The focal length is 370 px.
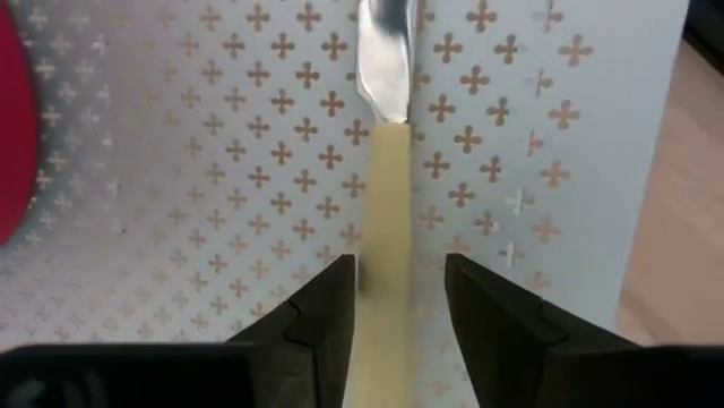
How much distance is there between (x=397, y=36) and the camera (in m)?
0.098

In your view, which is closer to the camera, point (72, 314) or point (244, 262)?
point (244, 262)

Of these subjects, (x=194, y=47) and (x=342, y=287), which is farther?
(x=194, y=47)

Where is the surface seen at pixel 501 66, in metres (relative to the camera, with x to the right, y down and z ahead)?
(0.037, -0.037, 0.097)

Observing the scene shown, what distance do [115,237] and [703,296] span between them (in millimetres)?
316

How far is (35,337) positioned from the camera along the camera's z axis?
0.508 feet

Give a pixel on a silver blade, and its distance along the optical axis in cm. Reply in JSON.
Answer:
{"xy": [387, 70], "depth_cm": 10.0}

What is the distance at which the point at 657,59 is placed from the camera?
0.294ft

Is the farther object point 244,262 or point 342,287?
point 244,262

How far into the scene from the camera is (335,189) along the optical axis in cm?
11.5

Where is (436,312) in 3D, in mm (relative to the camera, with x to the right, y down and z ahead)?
(23, 34, 116)

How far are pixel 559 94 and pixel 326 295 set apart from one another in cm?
7.9

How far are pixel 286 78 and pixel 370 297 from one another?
0.071 meters

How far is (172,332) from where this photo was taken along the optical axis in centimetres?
13.9

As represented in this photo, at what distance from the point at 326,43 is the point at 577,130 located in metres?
0.074

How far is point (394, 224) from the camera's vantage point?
107 millimetres

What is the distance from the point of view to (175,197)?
12.6 cm

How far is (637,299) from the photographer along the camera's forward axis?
0.754ft
